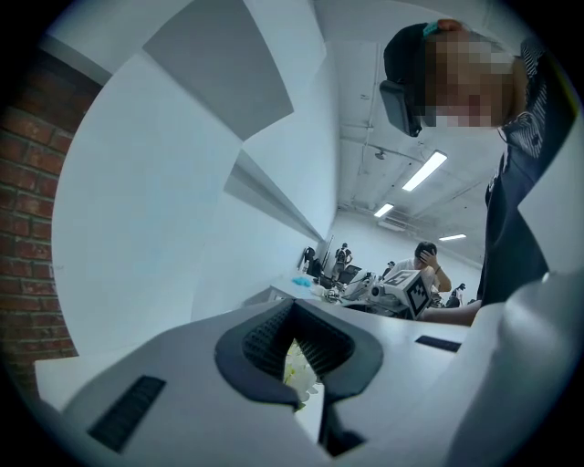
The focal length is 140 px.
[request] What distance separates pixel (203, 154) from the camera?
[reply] 303 mm.
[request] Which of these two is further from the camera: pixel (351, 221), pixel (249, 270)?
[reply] Pixel (351, 221).
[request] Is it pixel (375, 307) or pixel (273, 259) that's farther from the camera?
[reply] Pixel (273, 259).
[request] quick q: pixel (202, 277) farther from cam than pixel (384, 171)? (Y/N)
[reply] N.
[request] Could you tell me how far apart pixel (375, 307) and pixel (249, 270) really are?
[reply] 1049 mm.
